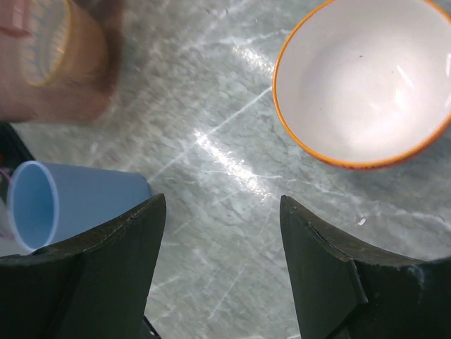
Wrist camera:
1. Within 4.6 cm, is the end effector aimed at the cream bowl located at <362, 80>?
no
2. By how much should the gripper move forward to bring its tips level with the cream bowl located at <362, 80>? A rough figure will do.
The cream bowl located at <362, 80>: 11 cm.
